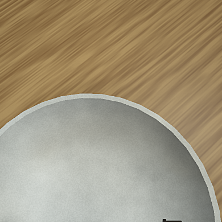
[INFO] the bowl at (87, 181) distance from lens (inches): 6
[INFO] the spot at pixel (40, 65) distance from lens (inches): 7
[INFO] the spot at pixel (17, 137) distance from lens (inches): 6
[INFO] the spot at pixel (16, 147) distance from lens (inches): 6
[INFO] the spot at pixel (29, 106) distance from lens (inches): 7
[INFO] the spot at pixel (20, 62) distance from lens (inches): 7
